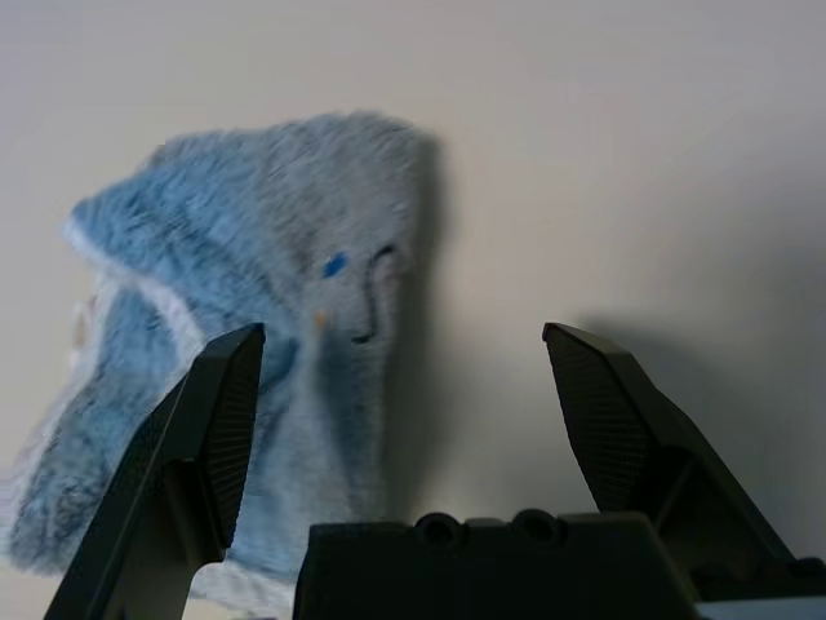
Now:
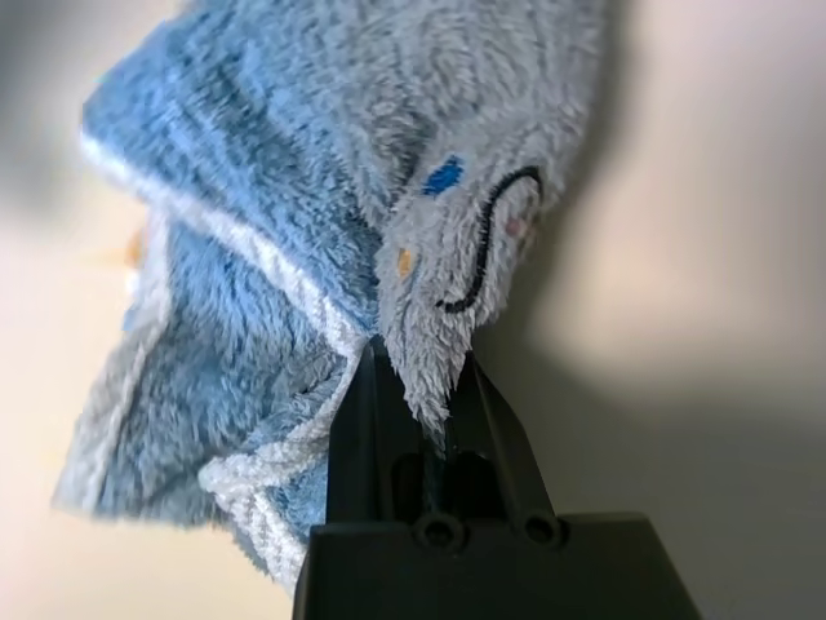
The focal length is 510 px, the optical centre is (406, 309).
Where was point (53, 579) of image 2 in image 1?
out of view
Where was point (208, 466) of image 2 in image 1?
out of view
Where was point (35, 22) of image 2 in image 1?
out of view
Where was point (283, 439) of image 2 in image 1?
out of view
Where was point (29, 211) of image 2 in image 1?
out of view
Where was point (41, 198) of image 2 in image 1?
out of view
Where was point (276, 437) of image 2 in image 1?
out of view
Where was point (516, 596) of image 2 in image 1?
on the gripper
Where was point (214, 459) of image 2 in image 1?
out of view
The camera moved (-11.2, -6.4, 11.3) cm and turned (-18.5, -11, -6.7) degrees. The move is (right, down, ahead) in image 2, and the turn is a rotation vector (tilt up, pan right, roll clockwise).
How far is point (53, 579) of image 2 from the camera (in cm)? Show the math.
Match in image 1: out of view, so can't triangulate
Depth ≈ 23.5 cm
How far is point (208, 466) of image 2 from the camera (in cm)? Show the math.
Match in image 1: out of view, so can't triangulate
Depth ≈ 12.7 cm
